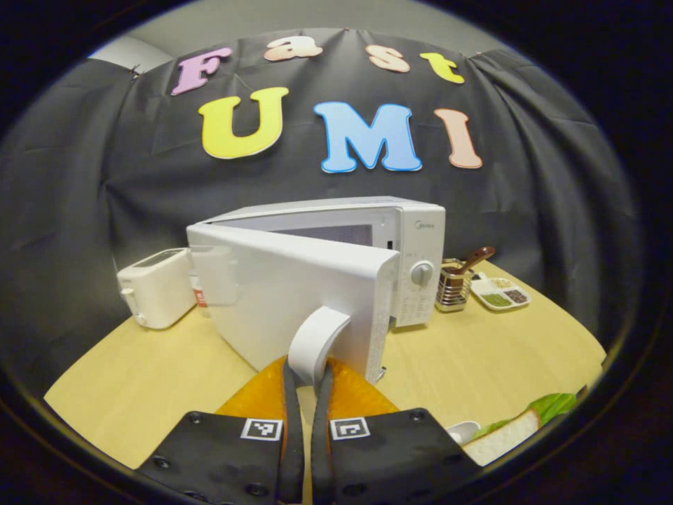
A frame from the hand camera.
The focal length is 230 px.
* **camera range to the wooden table seen at (151,393):** 21cm
* **the white microwave seen at (414,235) distance from lens:** 35cm
* **depth reading for pixel (206,240):** 24cm
